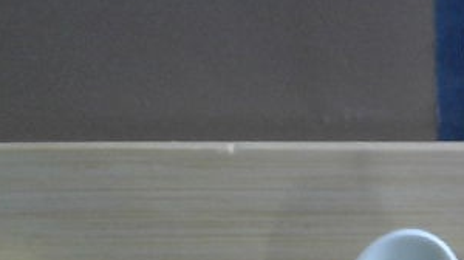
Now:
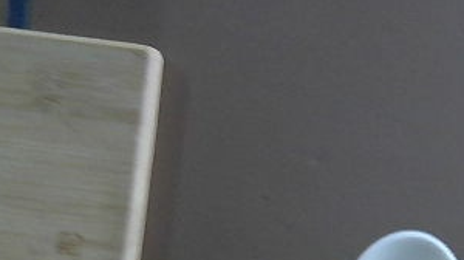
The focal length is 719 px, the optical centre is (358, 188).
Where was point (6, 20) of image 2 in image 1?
[439, 129]
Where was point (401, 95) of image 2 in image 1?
out of view
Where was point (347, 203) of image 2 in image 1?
out of view
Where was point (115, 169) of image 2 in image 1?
out of view
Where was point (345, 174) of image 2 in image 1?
out of view
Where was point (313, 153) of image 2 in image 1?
out of view
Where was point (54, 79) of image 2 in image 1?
out of view
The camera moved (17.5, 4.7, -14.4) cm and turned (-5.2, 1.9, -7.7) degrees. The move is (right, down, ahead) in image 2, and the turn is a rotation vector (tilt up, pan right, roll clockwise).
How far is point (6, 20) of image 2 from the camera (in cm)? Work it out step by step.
Same point in image 1: (439, 129)
Lens distortion: small
With the camera's turn undone = (439, 129) rotated by (5.2, -1.9, 7.7) degrees = (427, 73)
Parallax in x = 427 - 6 = 421 px
Pixels from centre = 427 - 358 = 69 px
Depth = (focal length * move right - pixels from centre * move ahead) / parallax = (719 * 17.5 - 69 * (-14.4)) / 421 = (12582.5 - (-993.6)) / 421 = 13576.1 / 421 = 32.2 cm
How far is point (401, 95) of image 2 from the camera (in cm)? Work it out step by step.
Same point in image 1: out of view, so can't triangulate
Depth by eye: about 33.6 cm
